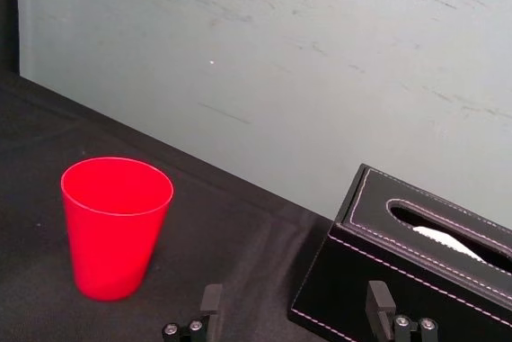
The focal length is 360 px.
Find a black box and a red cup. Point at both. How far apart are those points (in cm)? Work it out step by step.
Black box: pixel (491, 306), depth ≈ 21.0 cm
Red cup: pixel (117, 197), depth ≈ 25.6 cm
Difference in the image plane ≈ 25.2 cm
Depth difference = 25.6 - 21.0 = 4.6 cm
Total distance = sqrt(difference in the image plane^2 + depth difference^2) = sqrt(25.2^2 + 4.6^2) = 25.6 cm
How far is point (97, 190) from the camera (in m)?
0.243
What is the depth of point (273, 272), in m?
0.313
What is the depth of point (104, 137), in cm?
41.6
